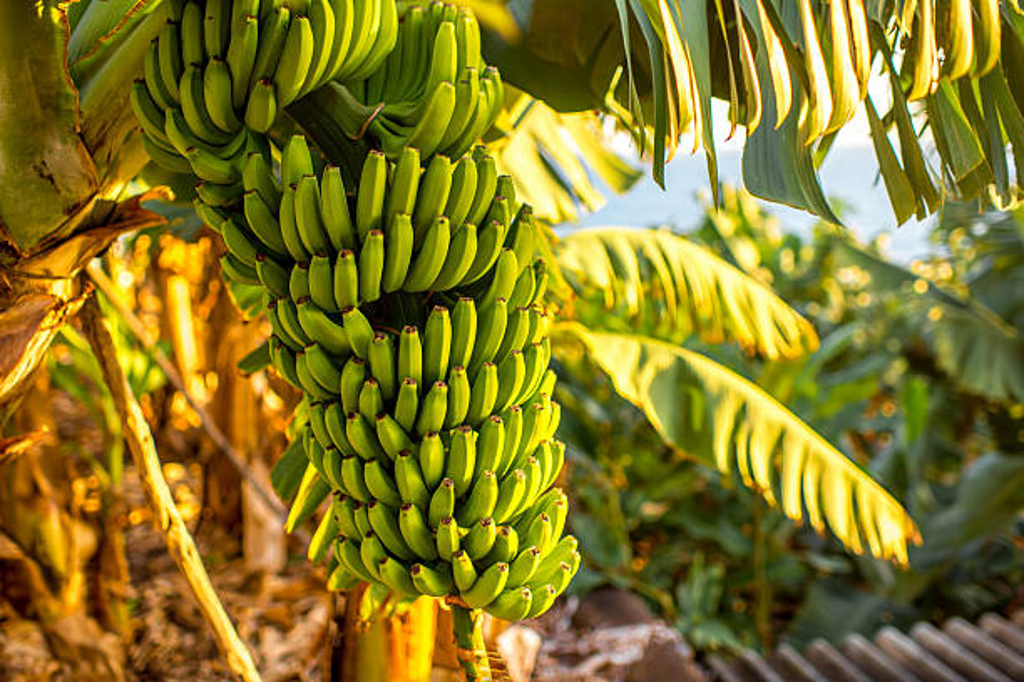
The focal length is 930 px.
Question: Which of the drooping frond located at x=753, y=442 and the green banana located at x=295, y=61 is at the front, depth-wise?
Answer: green banana

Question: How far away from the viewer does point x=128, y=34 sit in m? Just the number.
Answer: 1.62

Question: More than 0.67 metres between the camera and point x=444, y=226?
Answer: Yes.

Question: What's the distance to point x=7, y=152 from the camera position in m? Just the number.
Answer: 1.55

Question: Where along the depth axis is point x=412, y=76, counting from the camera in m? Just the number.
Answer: 1.63

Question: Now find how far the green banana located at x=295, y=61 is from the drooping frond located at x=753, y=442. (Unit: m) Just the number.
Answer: 1.66

